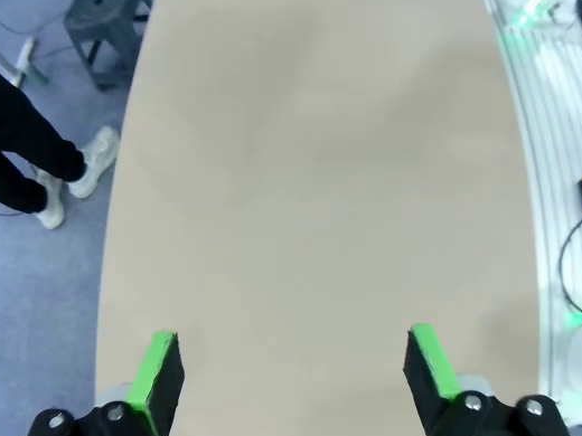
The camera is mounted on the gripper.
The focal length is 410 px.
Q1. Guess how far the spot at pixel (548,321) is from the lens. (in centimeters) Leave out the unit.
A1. 59.9

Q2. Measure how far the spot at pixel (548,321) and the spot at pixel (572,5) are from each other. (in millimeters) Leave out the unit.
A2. 729

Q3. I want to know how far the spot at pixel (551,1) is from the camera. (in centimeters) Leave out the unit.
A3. 69.2

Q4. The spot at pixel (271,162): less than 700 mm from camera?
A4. yes

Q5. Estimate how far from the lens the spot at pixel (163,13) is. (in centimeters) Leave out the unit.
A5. 62.9

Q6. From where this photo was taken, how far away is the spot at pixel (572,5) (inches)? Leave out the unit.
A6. 27.6

